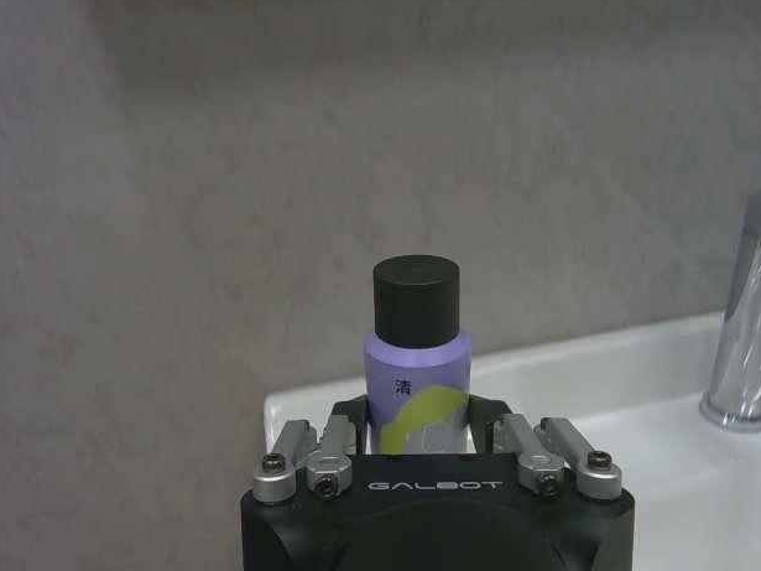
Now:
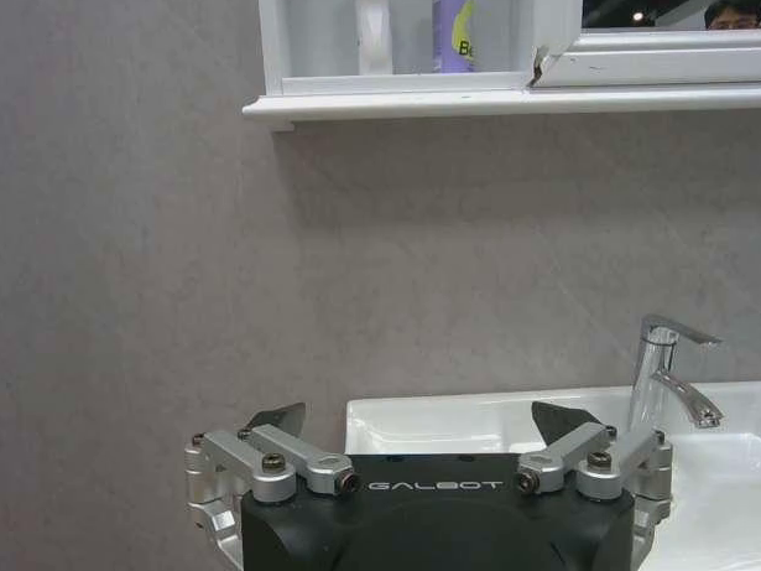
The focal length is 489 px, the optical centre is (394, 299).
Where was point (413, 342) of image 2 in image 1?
[366, 285]
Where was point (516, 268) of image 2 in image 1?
[527, 139]
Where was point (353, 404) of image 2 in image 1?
[275, 401]
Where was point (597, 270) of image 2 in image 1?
[652, 135]
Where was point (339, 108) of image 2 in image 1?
out of view
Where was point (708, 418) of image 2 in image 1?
out of view
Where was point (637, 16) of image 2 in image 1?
out of view
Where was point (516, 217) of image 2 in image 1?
[523, 45]
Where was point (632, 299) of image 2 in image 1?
[705, 179]
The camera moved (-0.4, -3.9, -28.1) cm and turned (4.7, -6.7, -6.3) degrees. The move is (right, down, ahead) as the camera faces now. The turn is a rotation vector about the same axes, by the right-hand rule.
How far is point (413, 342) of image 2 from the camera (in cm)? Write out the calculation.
In image 1: (366, 285)
Lens distortion: small
Corrected for the turn = (366, 285) rotated by (-4.7, 6.7, 6.3) degrees = (423, 325)
Parallax in y = 325 − 342 = -17 px
Pixels from centre = 325 − 299 = 26 px
Depth = (focal length × move down − pixels from centre × move ahead) / parallax = (489 × (-3.9) − 26 × (-28.1)) / (-17) = (-1907.1 − (-730.6)) / (-17) = -1176.5 / (-17) = 69.2 cm
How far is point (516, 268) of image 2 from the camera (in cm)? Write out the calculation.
In image 1: (527, 139)
Lens distortion: small
Corrected for the turn = (527, 139) rotated by (-4.7, 6.7, 6.3) degrees = (602, 196)
Parallax in x = 602 − 516 = 86 px
Pixels from centre = 602 − 394 = 208 px
Depth = (focal length × move right − pixels from centre × move ahead) / parallax = (489 × (-0.4) − 208 × (-28.1)) / 86 = (-195.6 − (-5844.8)) / 86 = 5649.2 / 86 = 65.7 cm
